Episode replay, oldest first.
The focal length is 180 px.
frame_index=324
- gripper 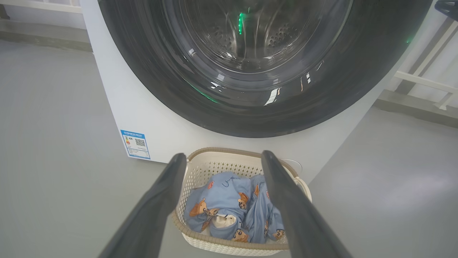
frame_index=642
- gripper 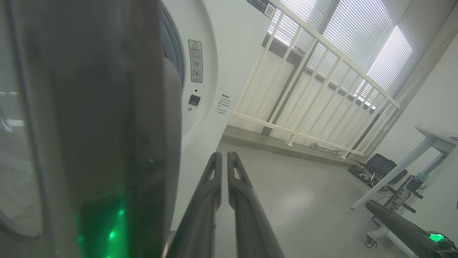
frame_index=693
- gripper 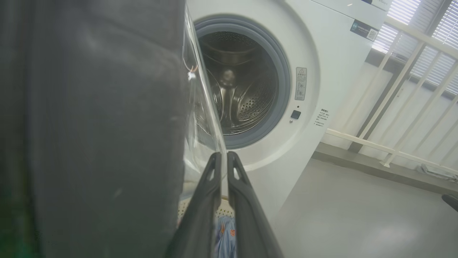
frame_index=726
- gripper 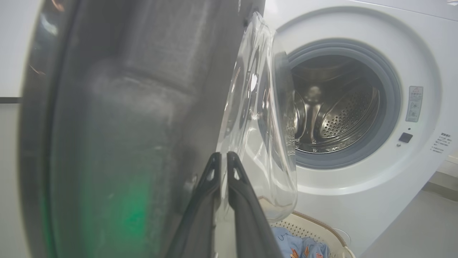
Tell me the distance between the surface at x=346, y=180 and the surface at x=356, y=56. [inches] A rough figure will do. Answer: Roughly 13 in.
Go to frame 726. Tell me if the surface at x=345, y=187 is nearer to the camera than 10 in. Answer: No.
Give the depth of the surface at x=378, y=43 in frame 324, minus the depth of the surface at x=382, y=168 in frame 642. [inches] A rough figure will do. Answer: -88 in.
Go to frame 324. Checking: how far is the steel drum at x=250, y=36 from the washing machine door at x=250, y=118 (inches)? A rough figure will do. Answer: Roughly 6 in.
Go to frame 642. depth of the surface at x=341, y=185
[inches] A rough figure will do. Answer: Roughly 68 in.
